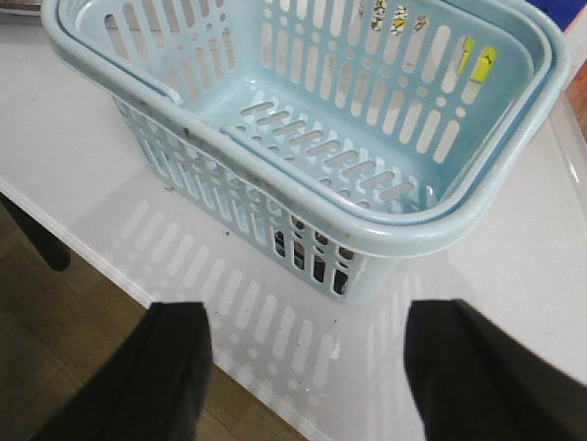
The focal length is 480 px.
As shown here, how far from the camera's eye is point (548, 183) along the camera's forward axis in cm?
48.7

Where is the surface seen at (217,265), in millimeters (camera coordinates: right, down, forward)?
(-67, 39, 430)

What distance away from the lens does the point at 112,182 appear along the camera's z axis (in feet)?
1.54

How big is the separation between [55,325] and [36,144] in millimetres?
845

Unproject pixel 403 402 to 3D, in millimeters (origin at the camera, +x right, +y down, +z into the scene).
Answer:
(84, 139, 378)

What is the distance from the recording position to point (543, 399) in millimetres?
73

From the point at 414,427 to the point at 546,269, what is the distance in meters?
0.19

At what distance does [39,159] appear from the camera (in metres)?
0.48

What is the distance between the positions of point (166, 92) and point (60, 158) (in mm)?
255

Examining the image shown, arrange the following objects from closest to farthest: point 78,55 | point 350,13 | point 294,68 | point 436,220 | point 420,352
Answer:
1. point 420,352
2. point 436,220
3. point 78,55
4. point 350,13
5. point 294,68

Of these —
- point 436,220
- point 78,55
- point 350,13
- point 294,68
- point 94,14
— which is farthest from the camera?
point 294,68

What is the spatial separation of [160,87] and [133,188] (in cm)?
20.5

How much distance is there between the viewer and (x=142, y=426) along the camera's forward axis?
0.07 m

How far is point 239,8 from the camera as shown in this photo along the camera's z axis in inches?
18.18

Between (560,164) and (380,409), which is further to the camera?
(560,164)

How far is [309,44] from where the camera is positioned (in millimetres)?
458

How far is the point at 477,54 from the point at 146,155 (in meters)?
0.29

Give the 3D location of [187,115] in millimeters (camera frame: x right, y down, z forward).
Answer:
(-60, -59, 273)

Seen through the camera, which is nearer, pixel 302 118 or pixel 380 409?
pixel 380 409

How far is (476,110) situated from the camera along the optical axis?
0.39 m

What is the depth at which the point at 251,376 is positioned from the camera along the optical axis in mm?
384

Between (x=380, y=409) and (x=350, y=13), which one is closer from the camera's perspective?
(x=380, y=409)

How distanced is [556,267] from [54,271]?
3.921 ft
